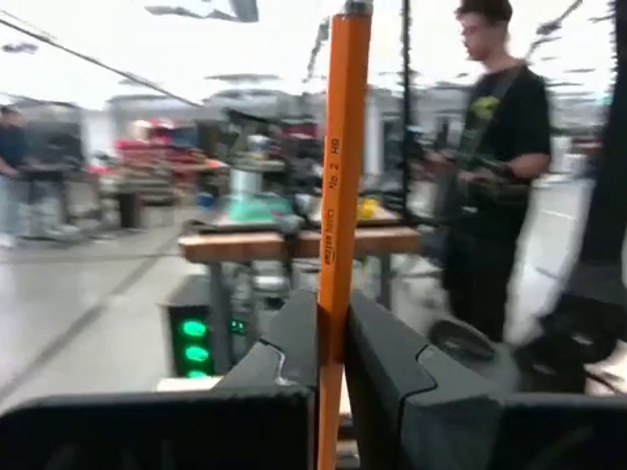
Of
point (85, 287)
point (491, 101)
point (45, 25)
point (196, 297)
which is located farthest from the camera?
point (45, 25)

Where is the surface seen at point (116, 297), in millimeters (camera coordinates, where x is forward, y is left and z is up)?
(3228, 1523, -481)

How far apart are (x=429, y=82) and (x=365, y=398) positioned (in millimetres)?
4475

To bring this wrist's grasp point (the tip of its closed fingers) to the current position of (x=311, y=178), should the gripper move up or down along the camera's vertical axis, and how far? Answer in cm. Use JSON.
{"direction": "up", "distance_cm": 20.9}

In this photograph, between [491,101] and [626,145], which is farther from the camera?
[491,101]

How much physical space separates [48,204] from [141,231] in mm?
1060

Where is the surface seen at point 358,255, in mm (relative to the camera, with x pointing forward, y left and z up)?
(1326, -140, -63)

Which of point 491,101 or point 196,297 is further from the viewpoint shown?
point 196,297

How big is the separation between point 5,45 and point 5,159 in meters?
1.181

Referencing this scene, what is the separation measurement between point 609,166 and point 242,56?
5128 mm

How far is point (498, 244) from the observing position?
156.2cm

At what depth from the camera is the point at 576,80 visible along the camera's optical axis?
12.672ft

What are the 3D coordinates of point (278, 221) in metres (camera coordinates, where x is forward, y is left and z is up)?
(1.471, 0.121, 0.047)

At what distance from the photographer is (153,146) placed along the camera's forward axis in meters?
5.143

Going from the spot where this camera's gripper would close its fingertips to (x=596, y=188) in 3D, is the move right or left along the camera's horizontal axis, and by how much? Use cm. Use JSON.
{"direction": "right", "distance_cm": 19.8}

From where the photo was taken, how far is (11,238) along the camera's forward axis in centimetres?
459.8

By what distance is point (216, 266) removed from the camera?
136.2cm

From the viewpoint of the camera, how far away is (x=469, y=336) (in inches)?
20.87

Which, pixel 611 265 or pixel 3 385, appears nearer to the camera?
pixel 611 265

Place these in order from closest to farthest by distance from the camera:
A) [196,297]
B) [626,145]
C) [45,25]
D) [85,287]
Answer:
[626,145] → [196,297] → [85,287] → [45,25]

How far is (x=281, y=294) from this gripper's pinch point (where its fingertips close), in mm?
2391

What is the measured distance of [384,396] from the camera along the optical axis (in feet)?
0.221

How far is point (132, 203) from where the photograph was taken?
5.224 metres

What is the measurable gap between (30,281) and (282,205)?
315.1cm

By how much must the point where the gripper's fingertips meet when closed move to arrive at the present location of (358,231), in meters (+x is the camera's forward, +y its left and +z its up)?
(1.274, -0.138, 0.030)

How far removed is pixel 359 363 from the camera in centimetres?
8.0
